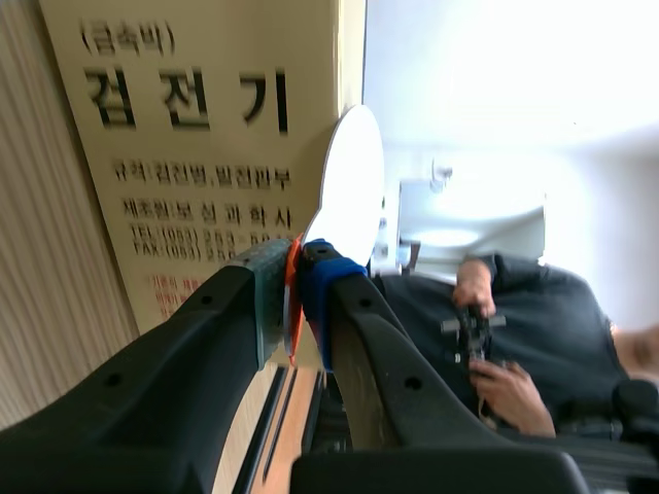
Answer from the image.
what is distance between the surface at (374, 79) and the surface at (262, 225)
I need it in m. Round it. My estimate is 1.91 m.
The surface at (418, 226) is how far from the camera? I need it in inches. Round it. Around 120 in.
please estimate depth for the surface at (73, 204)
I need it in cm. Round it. The camera is 16 cm from the surface at (73, 204).
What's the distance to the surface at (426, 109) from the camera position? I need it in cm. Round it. It's roughly 212 cm from the lens.
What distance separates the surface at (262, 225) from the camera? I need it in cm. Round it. Roughly 16 cm.
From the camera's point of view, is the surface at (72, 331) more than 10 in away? No
